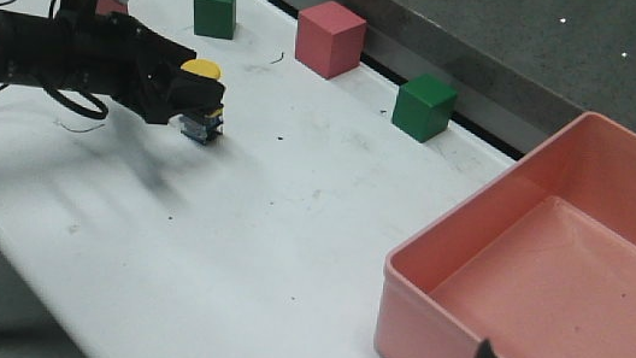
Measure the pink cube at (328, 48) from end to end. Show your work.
Real size: about 9.3 cm
Endpoints: (325, 77), (334, 2)
Size in the image = sqrt((334 - 325)^2 + (77 - 2)^2) = 76 px
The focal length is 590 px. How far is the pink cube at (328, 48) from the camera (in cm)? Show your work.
Depth = focal length * real size / size in the image = 590 * 9.3 / 76 = 72.2 cm
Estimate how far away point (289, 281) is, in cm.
51.1
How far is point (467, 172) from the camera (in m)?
0.645
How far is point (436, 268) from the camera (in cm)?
49.4
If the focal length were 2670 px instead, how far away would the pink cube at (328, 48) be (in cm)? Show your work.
Depth = focal length * real size / size in the image = 2670 * 9.3 / 76 = 326.7 cm
